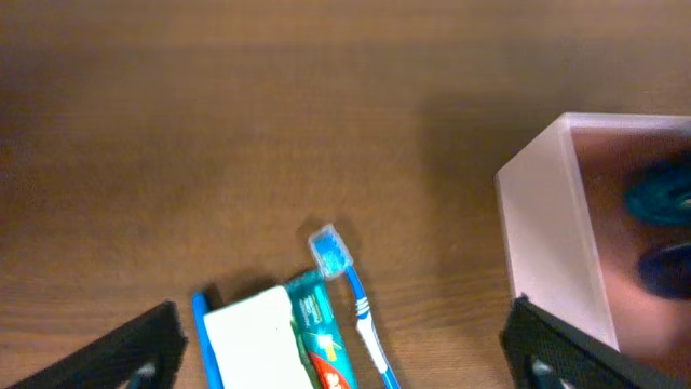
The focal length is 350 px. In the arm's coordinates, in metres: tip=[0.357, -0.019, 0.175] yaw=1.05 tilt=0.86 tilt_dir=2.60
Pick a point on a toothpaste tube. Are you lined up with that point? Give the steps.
Toothpaste tube: at (313, 312)
Going straight down, the gripper lands at: (339, 334)
Gap right in the image ≈ -0.018 m
Gap up in the image ≈ 0.014 m
Image right, in the arm's axes = (cos(yaw), sin(yaw)) = (cos(1.05), sin(1.05)) = (0.498, 0.867)
Image up, in the arm's axes = (-sin(yaw), cos(yaw)) = (-0.867, 0.498)
Move = gap right · image right + gap up · image up = -0.018 · (0.498, 0.867) + 0.014 · (-0.867, 0.498) = (-0.021, -0.009) m
Goal = tip + move = (0.357, -0.019) + (-0.021, -0.009) = (0.336, -0.028) m
Distance to move = √((-0.021)² + (-0.009)²) = 0.023 m
Lined up (within 0.02 m)? 0.023 ≥ 0.02, so no
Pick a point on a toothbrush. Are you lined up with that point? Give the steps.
Toothbrush: at (327, 246)
Going straight down, the gripper lands at: (339, 334)
Gap right in the image ≈ -0.010 m
Gap up in the image ≈ 0.062 m
Image right, in the arm's axes = (cos(yaw), sin(yaw)) = (cos(1.05), sin(1.05)) = (0.498, 0.867)
Image up, in the arm's axes = (-sin(yaw), cos(yaw)) = (-0.867, 0.498)
Move = gap right · image right + gap up · image up = -0.010 · (0.498, 0.867) + 0.062 · (-0.867, 0.498) = (-0.059, 0.022) m
Goal = tip + move = (0.357, -0.019) + (-0.059, 0.022) = (0.298, 0.003) m
Distance to move = √((-0.059)² + 0.022²) = 0.063 m
Lined up (within 0.02 m)? 0.063 ≥ 0.02, so no
